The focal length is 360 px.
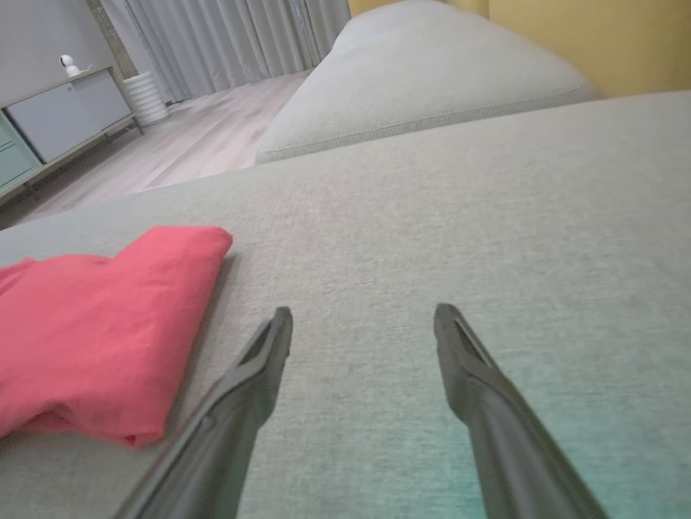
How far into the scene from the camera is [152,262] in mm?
198

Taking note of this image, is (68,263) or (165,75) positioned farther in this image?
(165,75)

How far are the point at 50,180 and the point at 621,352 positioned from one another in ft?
10.194

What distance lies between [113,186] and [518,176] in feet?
7.073

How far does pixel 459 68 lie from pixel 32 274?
2.043 feet

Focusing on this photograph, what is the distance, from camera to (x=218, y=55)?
3.449m

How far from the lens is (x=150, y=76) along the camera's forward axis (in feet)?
9.832

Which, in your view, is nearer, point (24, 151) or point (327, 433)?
point (327, 433)

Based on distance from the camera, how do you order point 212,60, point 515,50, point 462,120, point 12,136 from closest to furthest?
1. point 462,120
2. point 515,50
3. point 12,136
4. point 212,60

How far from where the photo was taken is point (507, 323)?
0.489ft

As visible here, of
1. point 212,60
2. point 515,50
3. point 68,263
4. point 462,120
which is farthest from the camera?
point 212,60

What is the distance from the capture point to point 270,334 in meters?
0.093

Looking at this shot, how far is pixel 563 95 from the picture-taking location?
19.60 inches

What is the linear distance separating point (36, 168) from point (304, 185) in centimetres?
239.8

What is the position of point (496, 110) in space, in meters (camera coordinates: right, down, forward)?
(0.213, -0.209, 0.509)

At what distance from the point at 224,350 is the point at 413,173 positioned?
0.186 m

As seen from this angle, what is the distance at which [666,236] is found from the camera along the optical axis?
16.5 cm

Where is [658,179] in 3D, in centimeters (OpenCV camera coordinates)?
(18.4, -4.8, 20.2)

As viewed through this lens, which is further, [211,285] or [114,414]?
[211,285]

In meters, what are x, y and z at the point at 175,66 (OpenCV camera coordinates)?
(-1.612, -1.829, 3.548)

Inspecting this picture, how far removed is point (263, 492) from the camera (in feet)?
0.406

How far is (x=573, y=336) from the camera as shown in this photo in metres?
0.137

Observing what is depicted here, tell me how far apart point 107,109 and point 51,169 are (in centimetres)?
57.5
